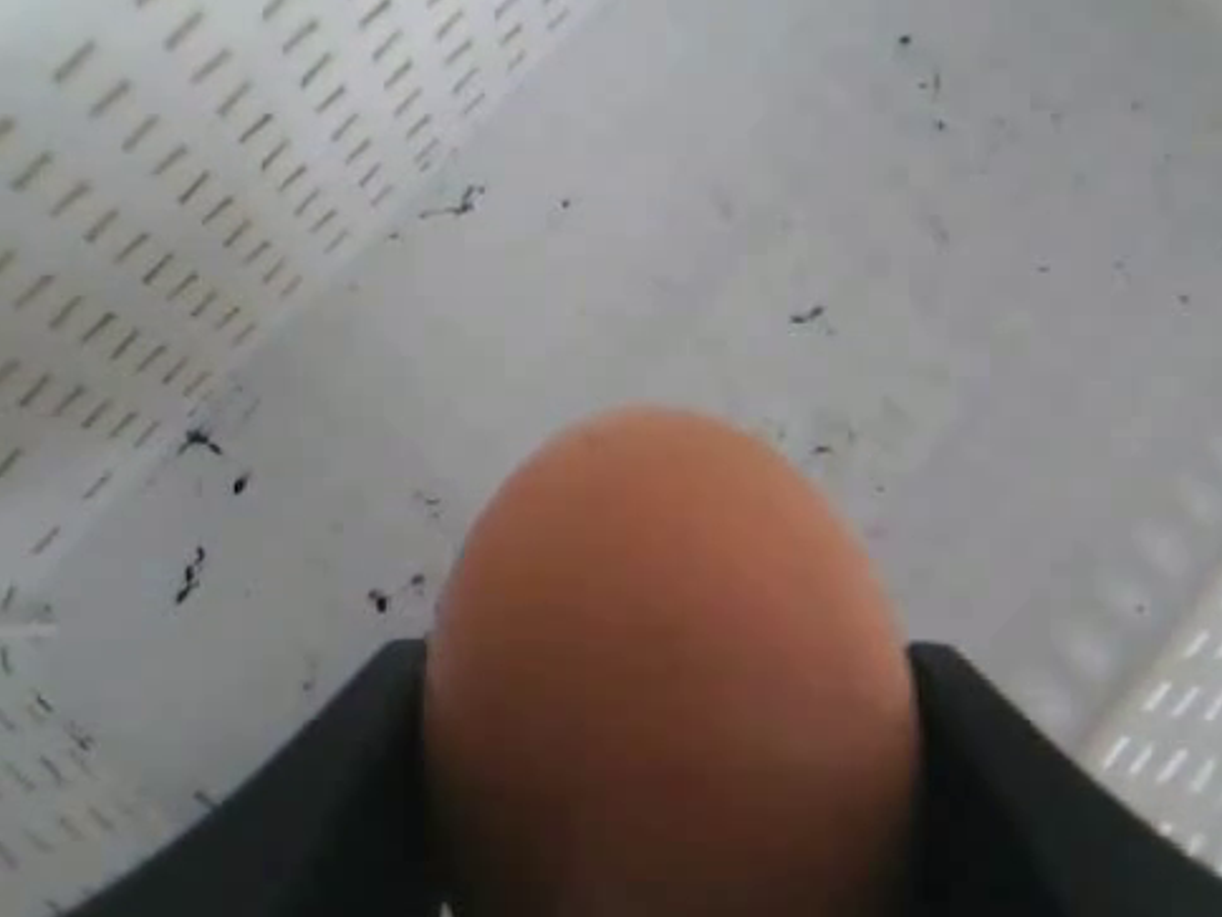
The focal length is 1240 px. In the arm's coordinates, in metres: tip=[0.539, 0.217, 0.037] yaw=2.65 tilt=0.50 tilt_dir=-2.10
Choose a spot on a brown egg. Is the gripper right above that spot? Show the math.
Brown egg: pixel (667, 716)
Going straight down, the gripper lands at: (677, 738)
Error right in the image ≈ -0.003 m
Error up in the image ≈ 0.005 m
Image right, in the arm's axes = (cos(yaw), sin(yaw)) = (cos(2.65), sin(2.65)) = (-0.882, 0.472)
Image up, in the arm's axes = (-sin(yaw), cos(yaw)) = (-0.472, -0.882)
Move = error right × image right + error up × image up = -0.003 × (-0.882, 0.472) + 0.005 × (-0.472, -0.882) = (0.000, -0.006) m
Goal = tip + move = (0.539, 0.217) + (0.000, -0.006) = (0.539, 0.211) m
Distance to move = √(0.000² + (-0.006)²) = 0.006 m
Lined up (within 0.02 m)? 0.006 < 0.02, so yes
